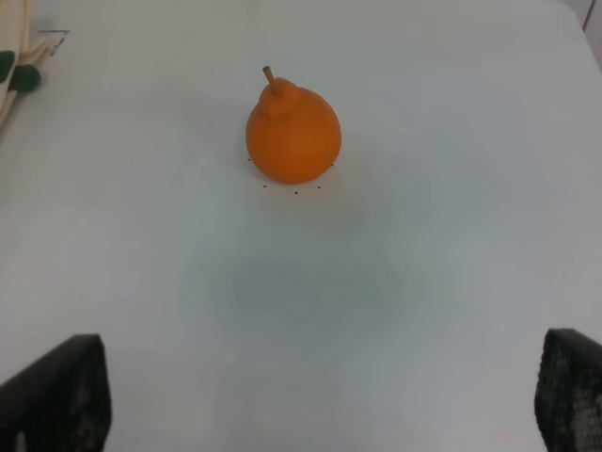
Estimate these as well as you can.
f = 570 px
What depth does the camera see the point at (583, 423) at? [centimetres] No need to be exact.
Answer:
Roughly 11 cm.
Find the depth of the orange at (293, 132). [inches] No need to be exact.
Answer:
I'd say 16 in.
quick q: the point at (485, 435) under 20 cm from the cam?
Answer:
no
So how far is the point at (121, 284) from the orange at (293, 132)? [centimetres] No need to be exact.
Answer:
Looks like 16 cm.
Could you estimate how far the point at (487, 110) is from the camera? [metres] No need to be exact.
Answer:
Estimated at 0.49 m.
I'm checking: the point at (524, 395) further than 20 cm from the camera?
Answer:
yes
